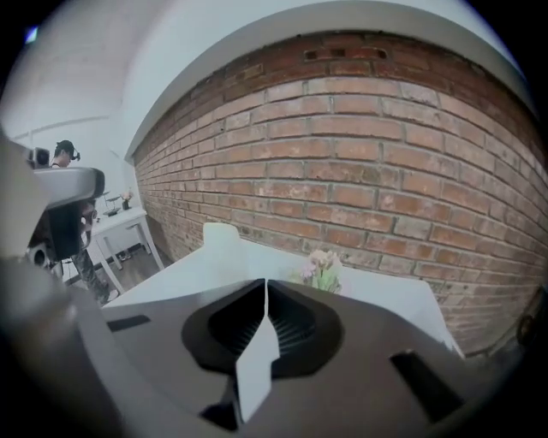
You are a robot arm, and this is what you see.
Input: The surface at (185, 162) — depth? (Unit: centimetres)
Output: 58.1 cm
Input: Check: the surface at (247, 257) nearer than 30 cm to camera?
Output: no
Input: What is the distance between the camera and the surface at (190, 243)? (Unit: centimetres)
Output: 83.4 cm
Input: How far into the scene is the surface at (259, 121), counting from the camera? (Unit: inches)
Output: 13.5 in
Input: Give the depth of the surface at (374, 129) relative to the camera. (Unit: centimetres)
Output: 21.7 cm
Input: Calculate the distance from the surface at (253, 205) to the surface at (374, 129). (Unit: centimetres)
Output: 41.9 cm
